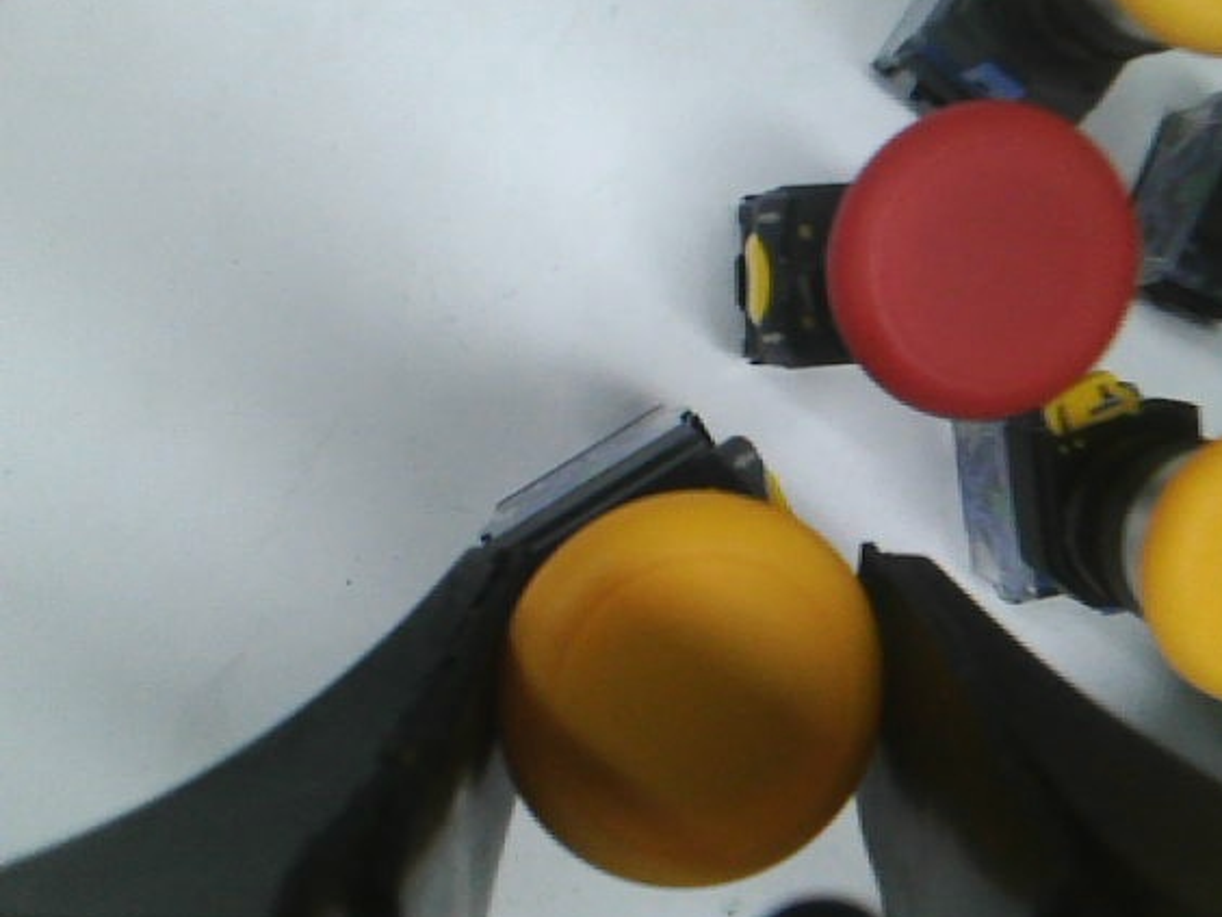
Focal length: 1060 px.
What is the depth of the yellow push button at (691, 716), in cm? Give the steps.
True span ≈ 3.8 cm
Edges: (691, 493), (691, 885)
Span in the image = 885 - 493 = 392 px
Distance = focal length × true span / span in the image = 1060 × 3.8 / 392 = 10.3 cm
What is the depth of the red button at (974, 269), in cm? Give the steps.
True span ≈ 3.8 cm
Edges: (870, 374), (1097, 147)
Span in the image = √((1097 - 870)² + (374 - 147)²) = 321 px
Distance = focal length × true span / span in the image = 1060 × 3.8 / 321 = 12.5 cm
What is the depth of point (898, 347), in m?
0.127
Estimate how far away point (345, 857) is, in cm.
6.4
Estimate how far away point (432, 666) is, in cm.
9.2
